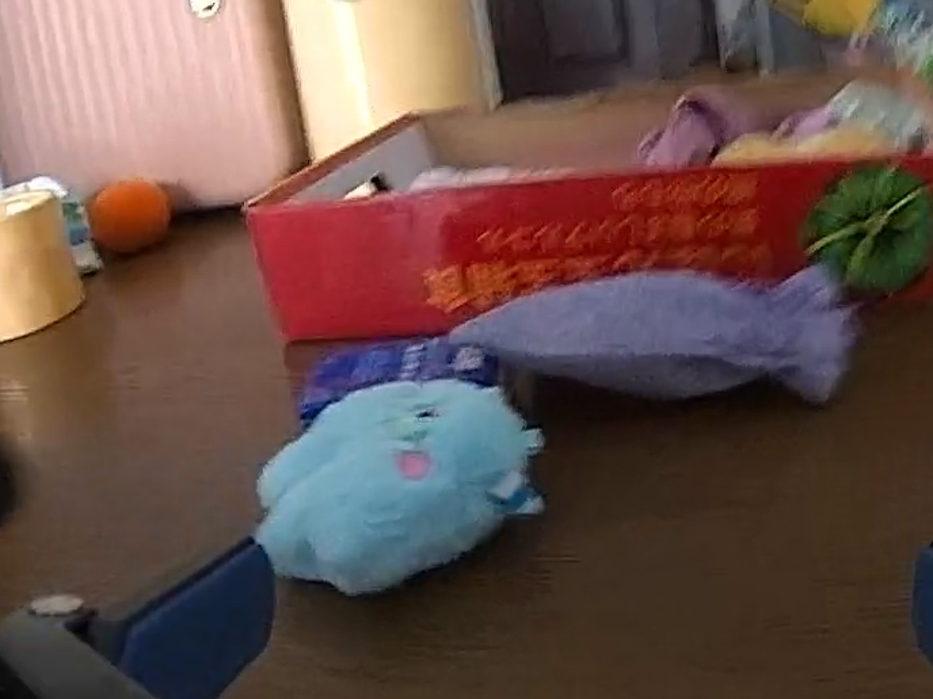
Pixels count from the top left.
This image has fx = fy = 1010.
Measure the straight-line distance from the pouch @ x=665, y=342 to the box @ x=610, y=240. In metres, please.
0.102 m.
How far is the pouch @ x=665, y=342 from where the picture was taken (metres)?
0.342 m.
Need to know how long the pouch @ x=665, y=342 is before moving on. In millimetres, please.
145 mm.
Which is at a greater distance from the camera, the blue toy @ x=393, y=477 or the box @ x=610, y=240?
The box.
